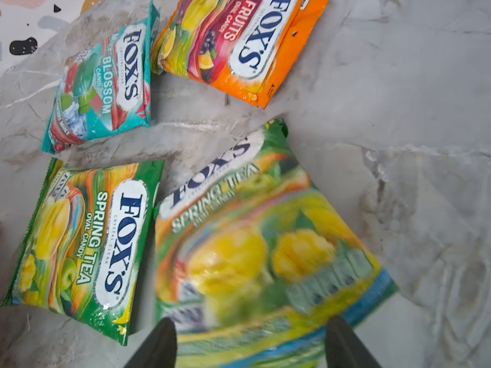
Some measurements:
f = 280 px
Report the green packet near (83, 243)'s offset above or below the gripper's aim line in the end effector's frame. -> 6.9 centimeters down.
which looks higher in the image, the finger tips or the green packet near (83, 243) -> The green packet near (83, 243).
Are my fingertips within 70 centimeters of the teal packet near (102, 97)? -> Yes.
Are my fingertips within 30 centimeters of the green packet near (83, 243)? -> Yes.
